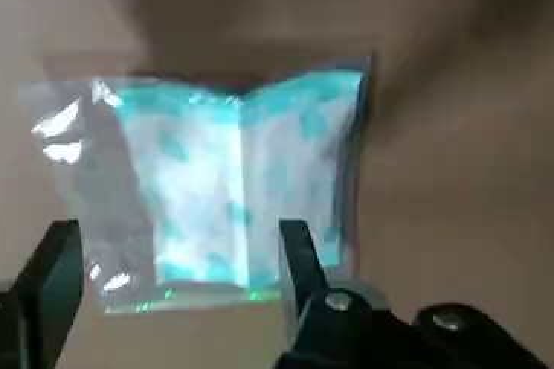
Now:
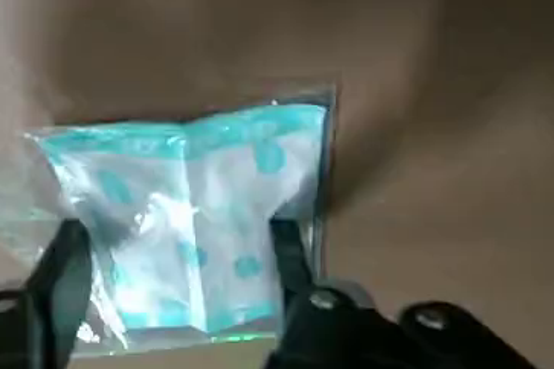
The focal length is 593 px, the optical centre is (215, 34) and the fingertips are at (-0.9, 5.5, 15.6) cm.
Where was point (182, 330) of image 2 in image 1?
[224, 285]
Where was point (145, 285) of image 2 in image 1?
[195, 240]
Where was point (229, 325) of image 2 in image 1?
[270, 281]
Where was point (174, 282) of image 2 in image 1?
[222, 239]
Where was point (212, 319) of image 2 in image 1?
[254, 275]
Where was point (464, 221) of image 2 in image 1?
[491, 180]
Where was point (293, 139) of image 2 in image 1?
[333, 106]
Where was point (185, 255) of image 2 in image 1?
[233, 214]
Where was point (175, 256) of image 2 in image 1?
[224, 215]
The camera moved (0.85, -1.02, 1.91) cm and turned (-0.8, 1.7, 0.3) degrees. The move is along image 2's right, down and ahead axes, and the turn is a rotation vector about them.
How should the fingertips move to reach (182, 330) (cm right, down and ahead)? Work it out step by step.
Match in image 1: (224, 285)
Lens distortion: small
Without the rotation = (224, 285) rotated by (0.8, -1.7, -0.3) degrees = (208, 275)
Disparity in y = 275 − 330 = -55 px
Pixels from centre = 275 − 34 = 241 px
Depth = (focal length × move down − pixels from centre × move ahead) / disparity = (593 × (-1.02) − 241 × 1.91) / (-55) = (-604.86 − 460.31) / (-55) = -1065.17 / (-55) = 19.4 cm
Right of the camera = (x − centre x) × depth / focal length = (182 − 215) × 19.4 / 593 = -1.1 cm
Down from the camera = (y − centre y) × depth / focal length = (330 − 34) × 19.4 / 593 = 9.7 cm
From the fingertips = (right, down, depth) − fingertips = (-1.1, 9.7, 19.4) − (-0.9, 5.5, 15.6) = (-0.2, 4.2, 3.8) cm
Between the fingers? no
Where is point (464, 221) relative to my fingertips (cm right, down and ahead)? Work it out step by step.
Match in image 1: (491, 180)
Lens distortion: small
Without the rotation = (491, 180) rotated by (0.8, -1.7, -0.3) degrees = (470, 168)
Disparity in y = 168 − 221 = -53 px
Pixels from centre = 168 − 34 = 134 px
Depth = (focal length × move down − pixels from centre × move ahead) / disparity = (593 × (-1.02) − 134 × 1.91) / (-53) = (-604.86 − 255.94) / (-53) = -860.8 / (-53) = 16.2 cm
Right of the camera = (x − centre x) × depth / focal length = (464 − 215) × 16.2 / 593 = 6.8 cm
Down from the camera = (y − centre y) × depth / focal length = (221 − 34) × 16.2 / 593 = 5.1 cm
From the fingertips = (right, down, depth) − fingertips = (6.8, 5.1, 16.2) − (-0.9, 5.5, 15.6) = (7.7, -0.4, 0.6) cm
Between the fingers? no
